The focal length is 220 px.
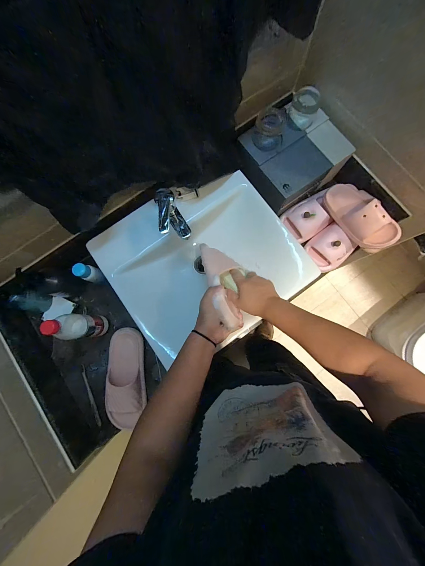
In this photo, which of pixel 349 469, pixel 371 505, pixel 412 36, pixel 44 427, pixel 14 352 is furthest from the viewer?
pixel 14 352

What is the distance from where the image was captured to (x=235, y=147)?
0.579m

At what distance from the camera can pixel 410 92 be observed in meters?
0.472

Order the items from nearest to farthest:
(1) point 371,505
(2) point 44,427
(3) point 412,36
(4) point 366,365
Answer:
(1) point 371,505, (4) point 366,365, (3) point 412,36, (2) point 44,427

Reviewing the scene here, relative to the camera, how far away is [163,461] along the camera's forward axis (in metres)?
0.283

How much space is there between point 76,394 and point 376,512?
2.273ft

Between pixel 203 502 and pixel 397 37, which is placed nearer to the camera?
pixel 203 502

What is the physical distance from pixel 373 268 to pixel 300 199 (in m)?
0.926

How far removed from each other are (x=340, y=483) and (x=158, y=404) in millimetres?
270

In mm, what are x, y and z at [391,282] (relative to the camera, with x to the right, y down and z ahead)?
(1037, -5, 1286)

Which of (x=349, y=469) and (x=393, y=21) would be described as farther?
(x=393, y=21)

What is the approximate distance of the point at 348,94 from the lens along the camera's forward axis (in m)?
0.558

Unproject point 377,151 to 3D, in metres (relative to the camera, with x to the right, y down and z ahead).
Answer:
(0.436, -0.349, 0.588)

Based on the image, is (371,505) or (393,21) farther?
(393,21)

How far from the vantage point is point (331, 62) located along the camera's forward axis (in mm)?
540

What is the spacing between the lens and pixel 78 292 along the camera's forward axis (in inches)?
26.87

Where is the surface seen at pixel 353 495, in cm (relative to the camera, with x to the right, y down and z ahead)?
(11.0, 16.5, 17.3)

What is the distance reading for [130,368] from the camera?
61.1cm

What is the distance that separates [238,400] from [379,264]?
4.408ft

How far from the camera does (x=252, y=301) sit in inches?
18.93

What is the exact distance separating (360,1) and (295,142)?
0.252m

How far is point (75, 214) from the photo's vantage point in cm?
45.8

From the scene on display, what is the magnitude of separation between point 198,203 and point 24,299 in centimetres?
56.6
